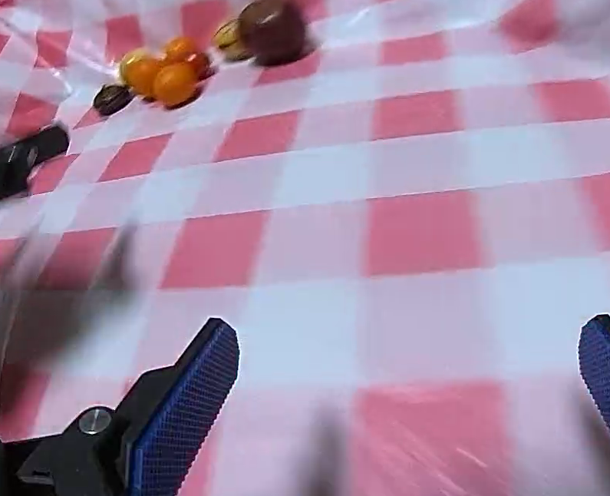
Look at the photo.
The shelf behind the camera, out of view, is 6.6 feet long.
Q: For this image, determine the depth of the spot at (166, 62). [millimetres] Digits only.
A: 432
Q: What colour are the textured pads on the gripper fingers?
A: The textured pads are blue.
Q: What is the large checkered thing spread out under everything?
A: A tablecloth
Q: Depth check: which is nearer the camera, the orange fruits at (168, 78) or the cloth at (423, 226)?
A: cloth
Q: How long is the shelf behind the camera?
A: The shelf is 6.6 feet long.
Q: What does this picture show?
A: A robot gripper's fingers are over a checkered tablecloth, with a small group of fruit-like items near the far edge.
